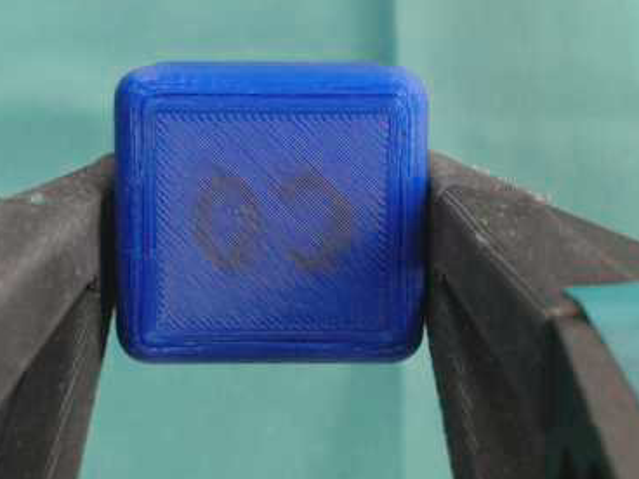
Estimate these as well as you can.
0.017 m: is the block wider than that? (Y/N)
Y
Looking at this photo, what's the depth of the block?
Approx. 0.146 m
